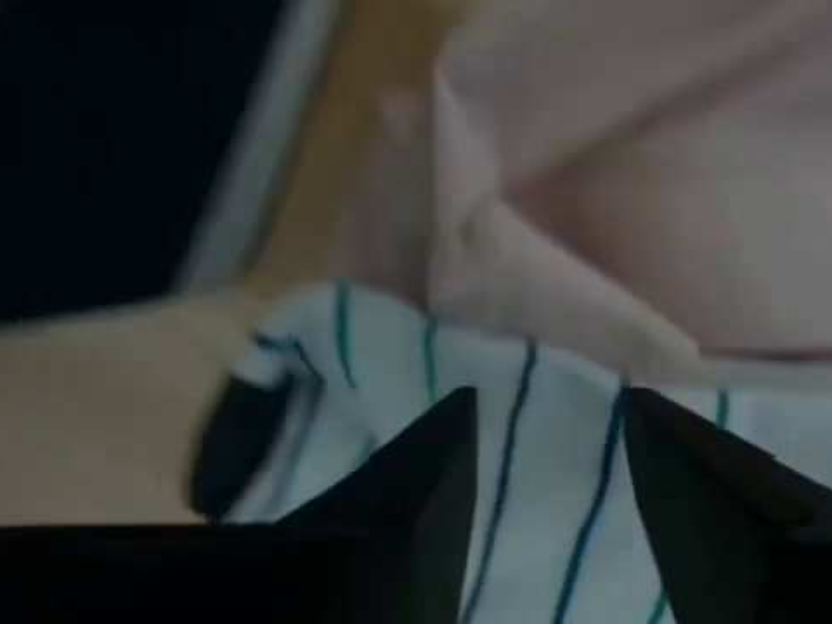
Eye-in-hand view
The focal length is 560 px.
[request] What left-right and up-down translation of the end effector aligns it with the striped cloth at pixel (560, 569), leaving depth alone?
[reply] 4 millimeters to the right, 49 millimeters down.
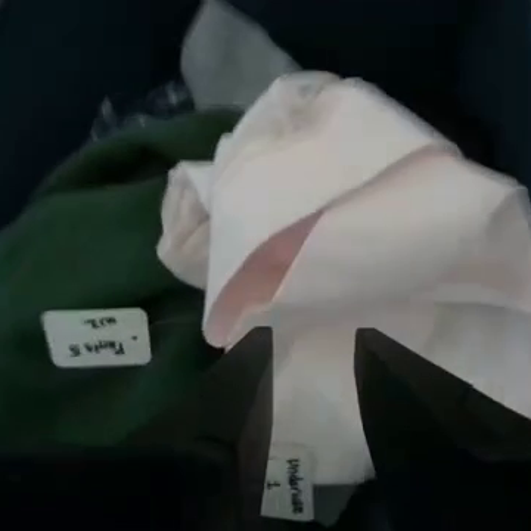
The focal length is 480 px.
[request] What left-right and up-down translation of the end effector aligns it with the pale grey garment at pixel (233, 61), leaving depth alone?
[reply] 39 millimeters to the left, 79 millimeters up.
